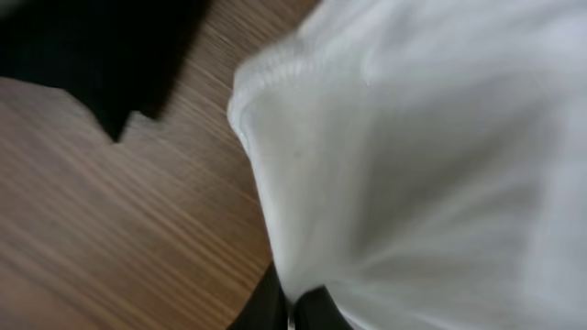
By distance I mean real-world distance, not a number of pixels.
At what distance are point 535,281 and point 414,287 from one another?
5.1 cm

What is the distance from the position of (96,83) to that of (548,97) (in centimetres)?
15.4

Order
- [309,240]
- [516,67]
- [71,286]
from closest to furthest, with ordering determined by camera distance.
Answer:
1. [516,67]
2. [309,240]
3. [71,286]

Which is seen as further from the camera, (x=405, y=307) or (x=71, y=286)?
(x=71, y=286)

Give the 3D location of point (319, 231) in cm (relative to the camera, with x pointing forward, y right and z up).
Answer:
(12.9, 1.1, -2.9)

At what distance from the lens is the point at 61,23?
3.58 inches

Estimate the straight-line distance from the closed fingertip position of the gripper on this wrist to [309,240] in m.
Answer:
0.035

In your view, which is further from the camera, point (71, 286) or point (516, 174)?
point (71, 286)

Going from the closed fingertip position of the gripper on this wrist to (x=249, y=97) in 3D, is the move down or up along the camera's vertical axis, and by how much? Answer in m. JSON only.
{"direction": "up", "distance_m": 0.060}

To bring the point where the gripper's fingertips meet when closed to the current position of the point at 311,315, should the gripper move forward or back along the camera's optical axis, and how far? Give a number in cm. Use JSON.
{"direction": "back", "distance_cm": 3.6}

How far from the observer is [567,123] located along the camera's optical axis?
10.3cm

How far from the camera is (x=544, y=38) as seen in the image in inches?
3.68

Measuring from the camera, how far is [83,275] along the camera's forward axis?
0.168 metres

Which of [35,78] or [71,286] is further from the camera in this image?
[71,286]

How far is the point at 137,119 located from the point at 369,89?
0.310ft

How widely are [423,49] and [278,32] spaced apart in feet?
0.163

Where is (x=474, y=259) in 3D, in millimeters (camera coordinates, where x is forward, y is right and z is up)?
(129, 79, -41)

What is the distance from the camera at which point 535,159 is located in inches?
4.31

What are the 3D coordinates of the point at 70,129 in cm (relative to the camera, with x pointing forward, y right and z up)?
(13.0, -9.9, 1.6)

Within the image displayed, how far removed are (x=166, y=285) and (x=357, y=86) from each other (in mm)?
143

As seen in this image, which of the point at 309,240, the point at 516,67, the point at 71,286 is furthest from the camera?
the point at 71,286

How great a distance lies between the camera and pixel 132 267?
160 mm

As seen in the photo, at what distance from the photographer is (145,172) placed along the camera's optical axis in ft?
0.440

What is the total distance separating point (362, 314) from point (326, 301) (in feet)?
0.311

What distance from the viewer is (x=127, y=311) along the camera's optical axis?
0.175 metres

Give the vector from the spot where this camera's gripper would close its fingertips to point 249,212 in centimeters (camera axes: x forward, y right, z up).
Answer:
(4.0, -2.0, 1.3)

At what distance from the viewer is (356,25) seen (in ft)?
0.325
